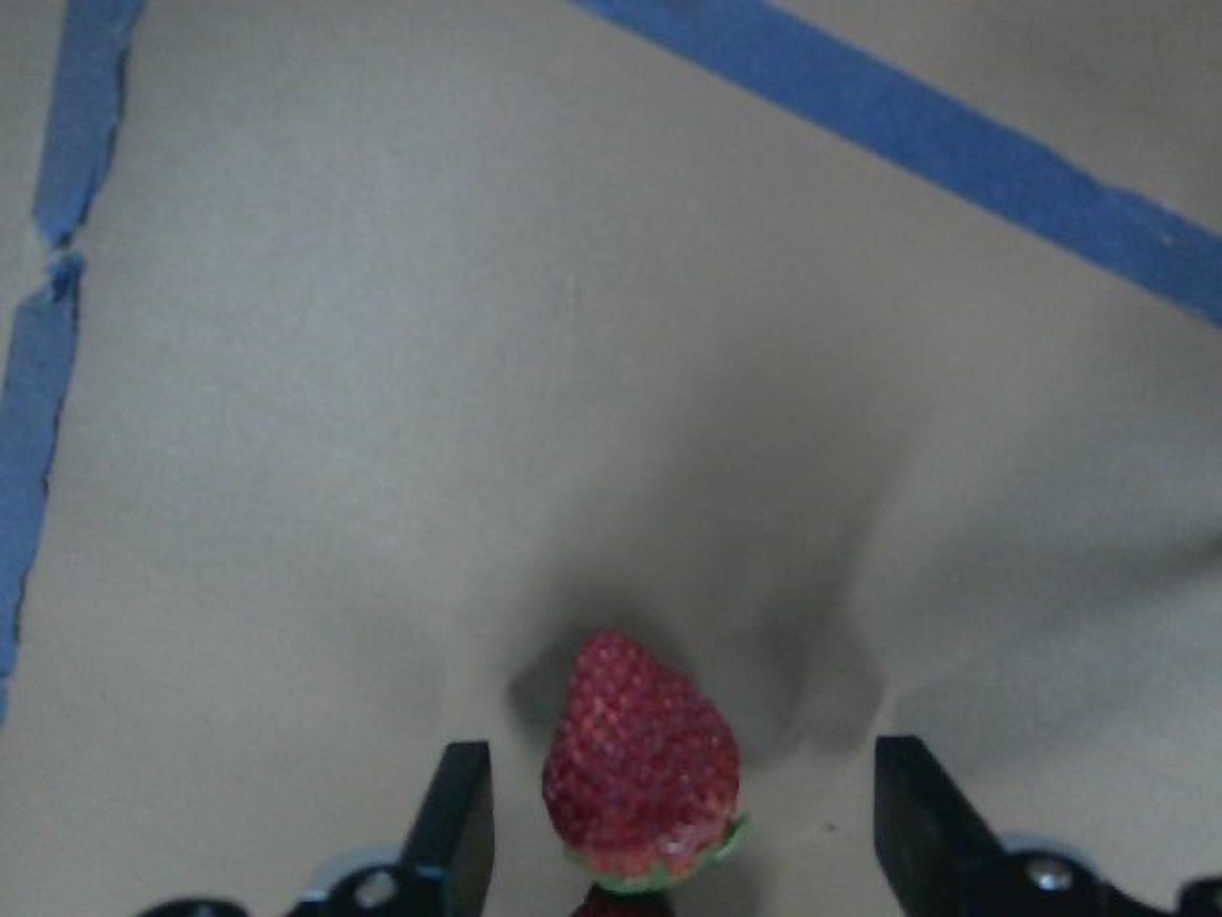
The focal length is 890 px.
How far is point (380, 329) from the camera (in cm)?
13.1
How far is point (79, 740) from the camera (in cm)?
16.7
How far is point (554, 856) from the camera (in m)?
0.17
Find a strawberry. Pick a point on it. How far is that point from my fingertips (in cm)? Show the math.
Where the fingertips would meet: at (680, 780), depth ≈ 16.0 cm
Strawberry: at (642, 759), depth ≈ 12.8 cm
Forward = object depth - fingertip depth = 12.8 - 16.0 = -3.2 cm
Right of the fingertips ≈ -0.8 cm
Down from the fingertips ≈ -1.5 cm
Straight-line distance = sqrt(forward^2 + right^2 + down^2) = sqrt((-3.2)^2 + (-0.8)^2 + (-1.5)^2) = 3.6 cm
